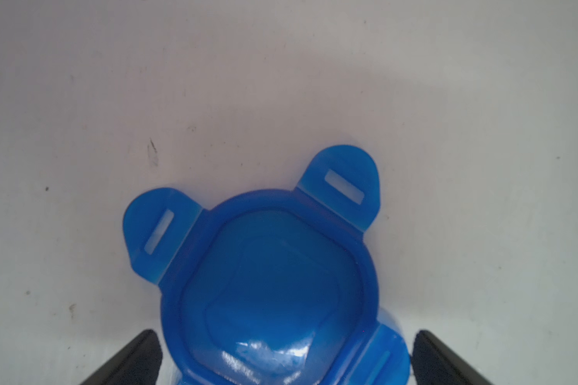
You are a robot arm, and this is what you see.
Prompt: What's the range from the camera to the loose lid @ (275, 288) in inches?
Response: 4.0in

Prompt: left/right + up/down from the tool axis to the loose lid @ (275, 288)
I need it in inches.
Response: 0.0in right, then 0.4in up

